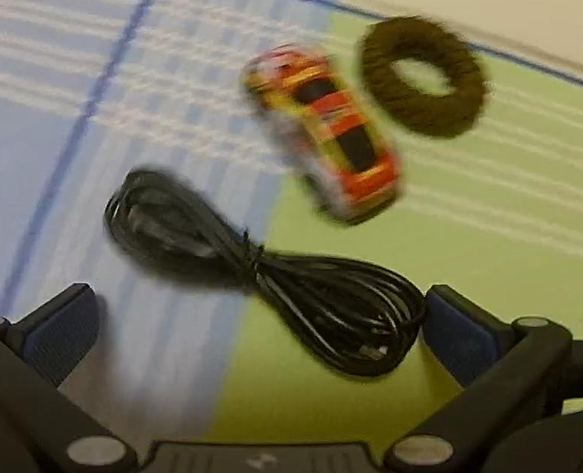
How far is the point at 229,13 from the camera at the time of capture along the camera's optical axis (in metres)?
0.20

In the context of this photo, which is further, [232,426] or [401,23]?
[401,23]

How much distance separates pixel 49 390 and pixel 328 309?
3.74 inches

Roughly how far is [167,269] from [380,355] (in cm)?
6.8

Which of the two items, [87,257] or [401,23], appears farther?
[401,23]

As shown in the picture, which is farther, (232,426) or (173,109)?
(173,109)

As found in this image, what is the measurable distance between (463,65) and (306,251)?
0.09 meters

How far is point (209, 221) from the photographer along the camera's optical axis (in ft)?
0.55

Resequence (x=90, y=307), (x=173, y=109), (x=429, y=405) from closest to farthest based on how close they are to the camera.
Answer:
(x=90, y=307)
(x=429, y=405)
(x=173, y=109)

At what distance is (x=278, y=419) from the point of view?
0.518ft

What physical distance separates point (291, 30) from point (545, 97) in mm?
103

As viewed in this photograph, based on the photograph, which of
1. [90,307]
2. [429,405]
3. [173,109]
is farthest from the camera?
[173,109]

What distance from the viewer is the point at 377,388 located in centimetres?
16.3

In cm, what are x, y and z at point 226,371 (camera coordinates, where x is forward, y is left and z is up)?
(16.1, 1.9, -4.0)

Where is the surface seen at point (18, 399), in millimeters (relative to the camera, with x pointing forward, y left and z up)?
(72, 39, -25)

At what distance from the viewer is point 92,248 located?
0.551 feet

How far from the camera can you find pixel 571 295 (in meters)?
0.18

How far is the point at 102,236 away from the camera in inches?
6.67

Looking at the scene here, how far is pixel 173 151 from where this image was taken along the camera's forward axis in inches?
7.11

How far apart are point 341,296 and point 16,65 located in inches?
5.71

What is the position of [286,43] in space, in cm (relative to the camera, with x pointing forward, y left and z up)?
(19.7, 0.1, 7.1)

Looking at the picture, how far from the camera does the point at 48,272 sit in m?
0.16

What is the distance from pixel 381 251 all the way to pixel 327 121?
45mm
